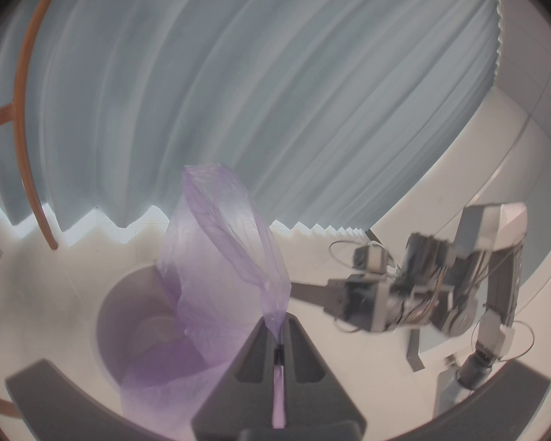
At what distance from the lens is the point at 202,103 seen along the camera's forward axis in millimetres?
351

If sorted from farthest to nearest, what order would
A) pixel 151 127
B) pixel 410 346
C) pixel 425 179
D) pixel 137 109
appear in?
pixel 425 179
pixel 410 346
pixel 151 127
pixel 137 109

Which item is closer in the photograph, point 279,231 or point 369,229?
point 279,231

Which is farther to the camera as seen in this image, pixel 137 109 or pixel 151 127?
pixel 151 127

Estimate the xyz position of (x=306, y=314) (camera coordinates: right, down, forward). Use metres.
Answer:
(0.128, 0.380, 0.623)

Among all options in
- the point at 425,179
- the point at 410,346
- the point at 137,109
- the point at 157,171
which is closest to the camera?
the point at 137,109

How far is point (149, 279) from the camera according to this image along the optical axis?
0.760ft

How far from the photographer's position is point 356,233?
5.504ft

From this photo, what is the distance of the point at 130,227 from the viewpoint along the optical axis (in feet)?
1.483

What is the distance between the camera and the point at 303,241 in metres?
0.999

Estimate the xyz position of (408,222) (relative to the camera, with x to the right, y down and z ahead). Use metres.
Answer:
(1.469, 0.008, 1.581)

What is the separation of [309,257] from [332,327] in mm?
386

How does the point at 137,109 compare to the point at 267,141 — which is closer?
the point at 137,109

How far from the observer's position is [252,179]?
0.579 meters

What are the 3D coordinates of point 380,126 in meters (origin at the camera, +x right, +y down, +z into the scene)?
(0.460, -0.418, 0.616)

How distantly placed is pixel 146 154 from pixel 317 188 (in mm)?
702

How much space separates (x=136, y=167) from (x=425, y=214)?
7.349 ft

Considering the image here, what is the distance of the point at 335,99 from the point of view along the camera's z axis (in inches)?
18.65

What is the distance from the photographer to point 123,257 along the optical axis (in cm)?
38.0

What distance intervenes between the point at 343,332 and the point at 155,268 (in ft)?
2.573

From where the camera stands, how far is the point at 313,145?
1.965 ft

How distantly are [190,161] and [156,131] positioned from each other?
0.393 feet

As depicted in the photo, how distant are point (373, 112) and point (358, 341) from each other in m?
1.012
